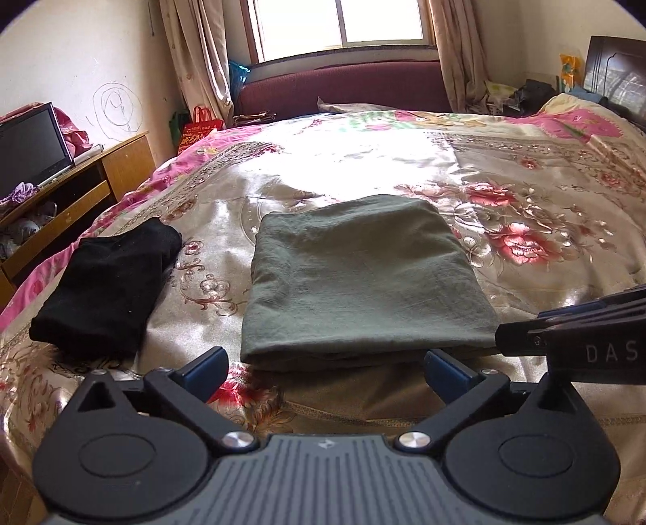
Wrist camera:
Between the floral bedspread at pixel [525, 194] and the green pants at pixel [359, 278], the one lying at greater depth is the floral bedspread.
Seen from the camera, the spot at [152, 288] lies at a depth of 32cm.
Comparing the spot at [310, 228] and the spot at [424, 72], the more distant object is the spot at [424, 72].
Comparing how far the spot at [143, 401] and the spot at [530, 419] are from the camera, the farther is the spot at [143, 401].
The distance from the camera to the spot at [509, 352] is 14cm.
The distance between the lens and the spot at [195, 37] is 159cm.
